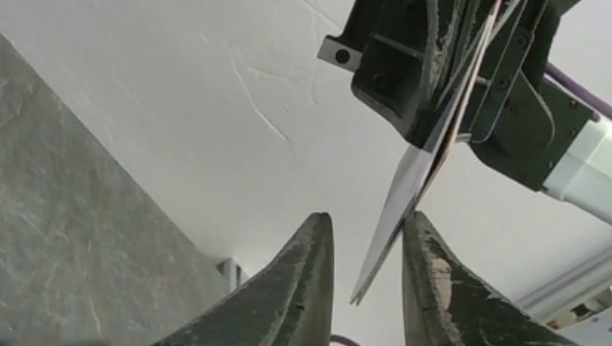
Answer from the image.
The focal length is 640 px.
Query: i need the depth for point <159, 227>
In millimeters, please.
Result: Estimated at 644mm.
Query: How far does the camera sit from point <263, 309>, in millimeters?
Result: Maybe 89mm.
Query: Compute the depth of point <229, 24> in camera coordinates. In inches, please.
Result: Point <229, 24> sits about 24.7in away.
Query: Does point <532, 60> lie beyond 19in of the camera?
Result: No
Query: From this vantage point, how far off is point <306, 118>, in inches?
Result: Roughly 26.9in.
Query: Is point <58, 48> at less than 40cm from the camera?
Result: No
